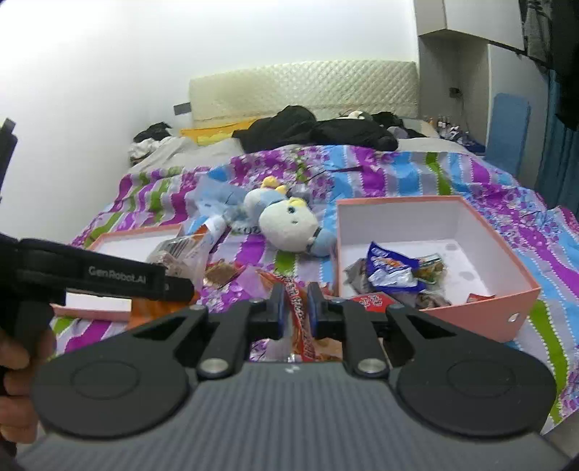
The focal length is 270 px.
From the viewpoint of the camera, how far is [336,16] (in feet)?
5.299

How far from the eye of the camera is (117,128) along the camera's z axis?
1.602 m

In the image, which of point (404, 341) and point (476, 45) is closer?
point (404, 341)

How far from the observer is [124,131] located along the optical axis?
1.693 m

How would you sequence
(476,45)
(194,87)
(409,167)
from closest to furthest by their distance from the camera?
1. (409,167)
2. (476,45)
3. (194,87)

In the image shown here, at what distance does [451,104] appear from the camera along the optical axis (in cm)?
181.0

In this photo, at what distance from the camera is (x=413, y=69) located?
1713 mm

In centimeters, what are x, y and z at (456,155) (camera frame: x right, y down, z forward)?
(58.6, -24.6, 81.8)

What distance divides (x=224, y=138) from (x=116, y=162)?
2.772 ft

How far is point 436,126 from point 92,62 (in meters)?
2.634

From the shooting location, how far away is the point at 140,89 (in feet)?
6.021

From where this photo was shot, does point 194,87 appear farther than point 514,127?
Yes

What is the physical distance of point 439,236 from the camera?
59.4 cm

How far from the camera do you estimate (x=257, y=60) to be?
182.5cm

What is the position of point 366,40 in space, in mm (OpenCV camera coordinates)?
(569, -1438, 1691)

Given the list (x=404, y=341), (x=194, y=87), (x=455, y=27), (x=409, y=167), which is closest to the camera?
(x=404, y=341)

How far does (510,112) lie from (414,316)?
1.945 meters

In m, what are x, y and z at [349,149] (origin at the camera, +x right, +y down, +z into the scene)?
(0.182, -0.244, 0.850)

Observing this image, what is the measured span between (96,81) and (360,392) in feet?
6.826

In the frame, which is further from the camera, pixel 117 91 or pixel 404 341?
pixel 117 91

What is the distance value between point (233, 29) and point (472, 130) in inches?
81.48

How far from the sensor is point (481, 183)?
29.00 inches

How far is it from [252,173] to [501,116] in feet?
5.626
